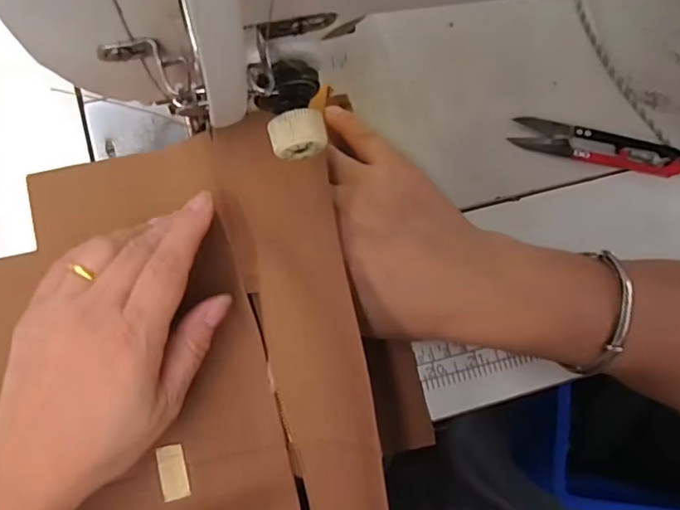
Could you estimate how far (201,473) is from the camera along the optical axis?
0.278 metres

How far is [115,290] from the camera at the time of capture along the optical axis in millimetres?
245

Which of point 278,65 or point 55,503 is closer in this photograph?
point 278,65

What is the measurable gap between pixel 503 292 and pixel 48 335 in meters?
0.213

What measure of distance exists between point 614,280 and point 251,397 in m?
0.192

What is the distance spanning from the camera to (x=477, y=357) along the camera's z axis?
31.2 cm

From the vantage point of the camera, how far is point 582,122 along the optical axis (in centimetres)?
35.1

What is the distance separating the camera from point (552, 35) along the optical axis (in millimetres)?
350

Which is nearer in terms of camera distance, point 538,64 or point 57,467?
point 57,467

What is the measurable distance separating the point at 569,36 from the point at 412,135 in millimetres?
123

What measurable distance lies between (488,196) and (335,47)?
13.3 centimetres

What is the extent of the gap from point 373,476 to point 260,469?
70 millimetres

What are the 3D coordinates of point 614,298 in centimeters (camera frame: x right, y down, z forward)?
(13.0, 2.0, 26.0)

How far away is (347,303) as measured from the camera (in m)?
0.246

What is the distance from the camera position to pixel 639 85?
1.118ft

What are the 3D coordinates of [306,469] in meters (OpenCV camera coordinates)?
(-0.018, 0.114, 0.282)

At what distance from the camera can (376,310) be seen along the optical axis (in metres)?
0.264

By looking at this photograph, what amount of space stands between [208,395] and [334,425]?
0.234ft

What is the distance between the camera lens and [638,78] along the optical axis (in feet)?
1.109

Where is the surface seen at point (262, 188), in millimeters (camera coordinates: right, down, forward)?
(-41, -35, 275)

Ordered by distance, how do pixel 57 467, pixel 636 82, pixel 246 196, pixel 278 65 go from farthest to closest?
1. pixel 636 82
2. pixel 246 196
3. pixel 57 467
4. pixel 278 65

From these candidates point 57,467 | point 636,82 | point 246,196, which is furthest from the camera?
point 636,82

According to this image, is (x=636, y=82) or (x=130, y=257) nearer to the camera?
(x=130, y=257)
